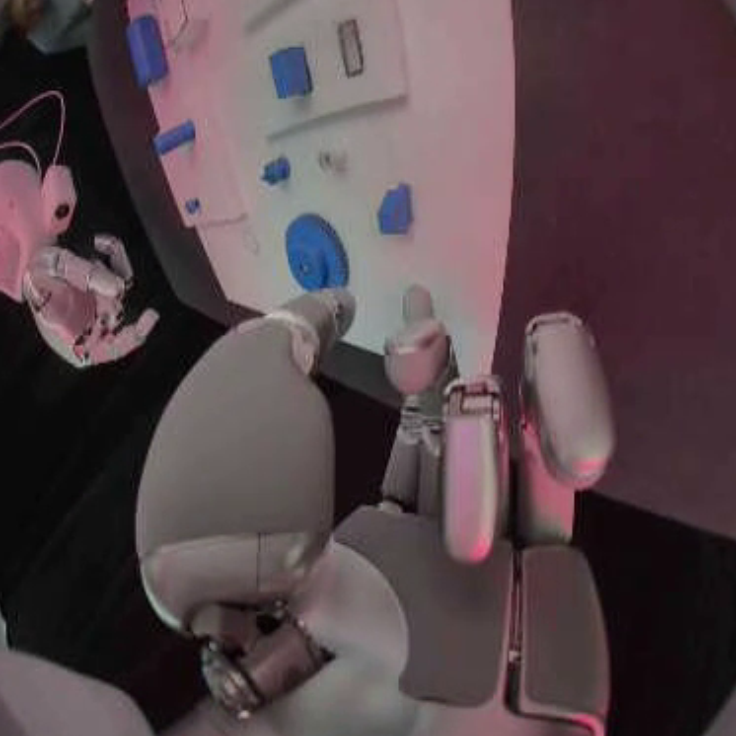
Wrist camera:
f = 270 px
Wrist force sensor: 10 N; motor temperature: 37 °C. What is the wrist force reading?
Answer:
The wrist force sensor reads 10 N.
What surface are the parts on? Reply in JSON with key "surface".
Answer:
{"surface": "pale table"}
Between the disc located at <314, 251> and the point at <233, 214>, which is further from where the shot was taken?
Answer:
The point at <233, 214>.
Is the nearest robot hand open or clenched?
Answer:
Open, not clenched
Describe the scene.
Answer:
A grey robotic hand reaches toward a pale table holding several blue parts of different shapes, some resting on light-coloured boards. Another robotic hand is visible at the left against a dark background. Pinkish light tints much of the view.
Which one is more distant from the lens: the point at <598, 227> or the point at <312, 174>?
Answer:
The point at <312, 174>.
